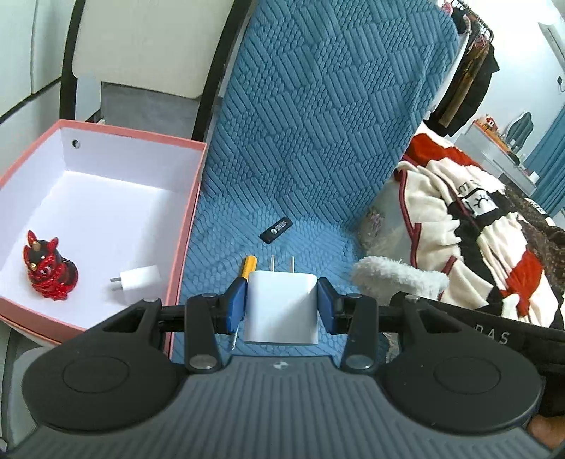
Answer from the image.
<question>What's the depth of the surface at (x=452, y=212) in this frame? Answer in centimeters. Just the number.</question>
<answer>44.4</answer>
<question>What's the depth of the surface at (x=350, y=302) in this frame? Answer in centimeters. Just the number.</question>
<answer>10.4</answer>
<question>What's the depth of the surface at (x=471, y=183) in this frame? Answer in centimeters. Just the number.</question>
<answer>48.8</answer>
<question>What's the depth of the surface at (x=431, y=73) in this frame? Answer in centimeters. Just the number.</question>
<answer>36.5</answer>
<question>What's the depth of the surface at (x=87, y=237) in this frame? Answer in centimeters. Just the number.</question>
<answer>34.0</answer>
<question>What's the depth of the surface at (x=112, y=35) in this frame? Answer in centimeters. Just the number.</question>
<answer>29.7</answer>
